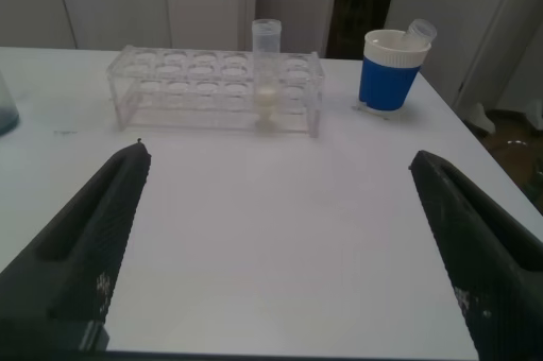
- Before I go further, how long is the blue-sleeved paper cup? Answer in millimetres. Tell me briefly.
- Best guess, 106 mm.
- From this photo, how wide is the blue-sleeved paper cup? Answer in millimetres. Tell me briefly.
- My estimate is 66 mm.
